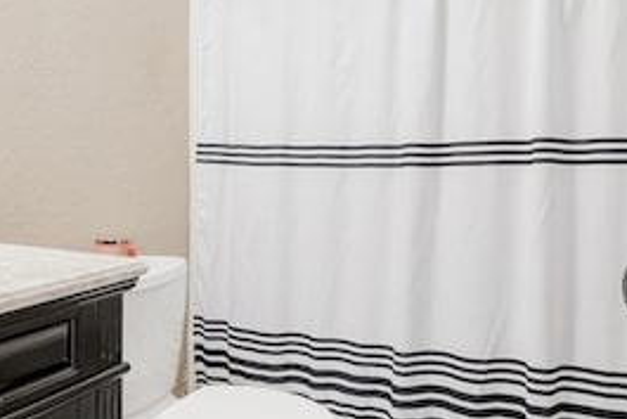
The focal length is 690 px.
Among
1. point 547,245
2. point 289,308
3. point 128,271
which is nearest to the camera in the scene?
point 128,271

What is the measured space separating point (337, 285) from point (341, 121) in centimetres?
50

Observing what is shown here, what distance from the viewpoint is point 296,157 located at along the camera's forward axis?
2177 millimetres

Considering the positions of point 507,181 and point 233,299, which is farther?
point 233,299

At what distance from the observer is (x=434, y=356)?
203 cm

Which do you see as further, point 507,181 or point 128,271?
point 507,181

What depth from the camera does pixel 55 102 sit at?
1.77 metres

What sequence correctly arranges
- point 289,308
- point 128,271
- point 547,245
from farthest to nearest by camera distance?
point 289,308
point 547,245
point 128,271

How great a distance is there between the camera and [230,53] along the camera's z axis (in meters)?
2.28

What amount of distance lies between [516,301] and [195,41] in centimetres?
134

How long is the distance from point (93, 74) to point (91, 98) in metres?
0.07

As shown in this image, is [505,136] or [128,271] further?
[505,136]

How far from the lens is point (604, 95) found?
1.79m

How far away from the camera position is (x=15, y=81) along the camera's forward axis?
5.39 feet

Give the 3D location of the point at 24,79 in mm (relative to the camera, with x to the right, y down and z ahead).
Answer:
(-728, -329, 1668)

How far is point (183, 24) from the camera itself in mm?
2321

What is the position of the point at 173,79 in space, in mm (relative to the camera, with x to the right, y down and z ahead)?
(-476, -444, 2280)

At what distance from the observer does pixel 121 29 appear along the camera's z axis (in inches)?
79.1

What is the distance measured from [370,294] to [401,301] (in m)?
0.10

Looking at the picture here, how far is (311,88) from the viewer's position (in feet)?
7.04

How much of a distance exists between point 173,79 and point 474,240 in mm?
1099

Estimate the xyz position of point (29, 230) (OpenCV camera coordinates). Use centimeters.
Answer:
(-73, 5, 172)

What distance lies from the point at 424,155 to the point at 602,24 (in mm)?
561
